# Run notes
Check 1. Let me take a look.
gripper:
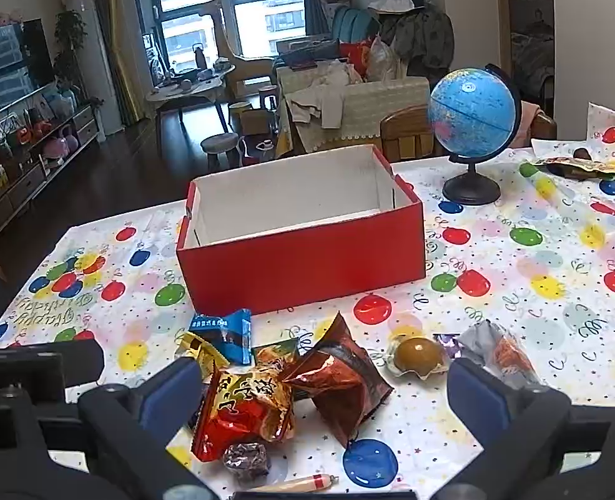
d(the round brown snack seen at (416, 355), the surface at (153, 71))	17.2 feet.
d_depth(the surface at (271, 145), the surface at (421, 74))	1.6 feet.
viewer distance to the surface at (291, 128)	7.6 feet.
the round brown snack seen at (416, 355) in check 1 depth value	1.4 feet.
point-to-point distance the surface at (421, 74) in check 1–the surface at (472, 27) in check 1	1.2 feet.
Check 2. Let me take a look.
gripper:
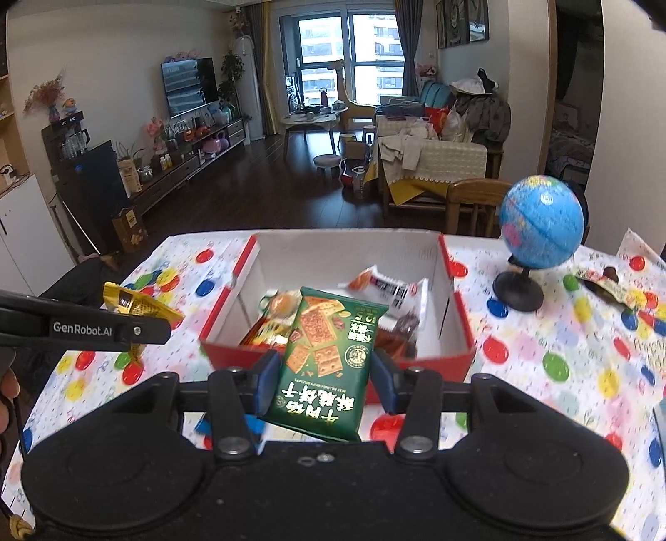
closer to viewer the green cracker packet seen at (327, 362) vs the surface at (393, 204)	The green cracker packet seen at (327, 362).
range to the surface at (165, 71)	8.2 feet.
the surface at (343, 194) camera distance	8.4 feet.
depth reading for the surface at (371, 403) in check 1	1.3 feet.
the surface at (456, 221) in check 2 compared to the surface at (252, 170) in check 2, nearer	The surface at (456, 221) in check 2.
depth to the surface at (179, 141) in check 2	9.5 feet.
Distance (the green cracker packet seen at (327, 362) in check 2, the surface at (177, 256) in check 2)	2.0 feet.
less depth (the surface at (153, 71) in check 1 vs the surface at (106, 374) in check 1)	The surface at (106, 374) in check 1.
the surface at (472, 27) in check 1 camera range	6.9 feet.
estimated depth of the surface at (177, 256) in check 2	2.1 feet.
